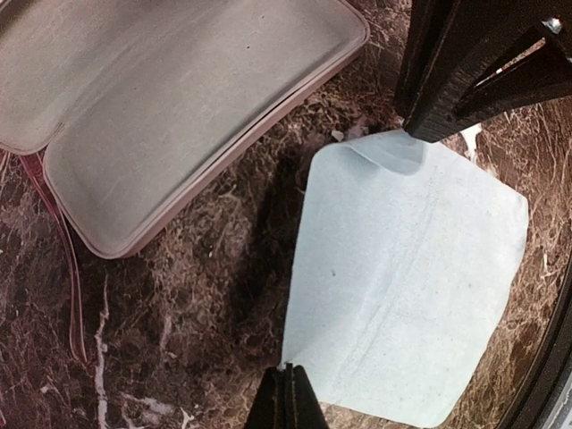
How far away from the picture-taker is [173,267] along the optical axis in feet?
0.418

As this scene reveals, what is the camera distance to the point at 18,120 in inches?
3.72

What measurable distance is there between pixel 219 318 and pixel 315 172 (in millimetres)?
76

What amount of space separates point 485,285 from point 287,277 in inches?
4.12

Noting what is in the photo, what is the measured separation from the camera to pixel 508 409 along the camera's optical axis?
128 millimetres

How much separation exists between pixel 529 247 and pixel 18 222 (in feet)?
0.940

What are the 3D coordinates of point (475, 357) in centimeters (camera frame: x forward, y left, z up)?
(12.9, -10.6, -7.6)

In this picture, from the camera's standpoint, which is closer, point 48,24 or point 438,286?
point 48,24

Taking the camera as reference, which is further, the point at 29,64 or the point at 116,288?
the point at 116,288

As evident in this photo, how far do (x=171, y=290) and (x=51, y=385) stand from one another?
0.100m

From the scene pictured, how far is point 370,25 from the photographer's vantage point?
5.50 inches

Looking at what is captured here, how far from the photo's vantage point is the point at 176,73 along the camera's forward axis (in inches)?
5.15

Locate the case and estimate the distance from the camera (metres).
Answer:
(161, 116), 0.129 metres

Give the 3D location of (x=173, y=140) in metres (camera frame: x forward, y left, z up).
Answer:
(0.129, 0.046, 0.033)

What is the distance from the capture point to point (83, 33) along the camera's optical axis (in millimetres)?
96

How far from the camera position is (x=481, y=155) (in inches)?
5.40

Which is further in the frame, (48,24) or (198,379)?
(198,379)

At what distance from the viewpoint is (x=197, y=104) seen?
5.13 inches
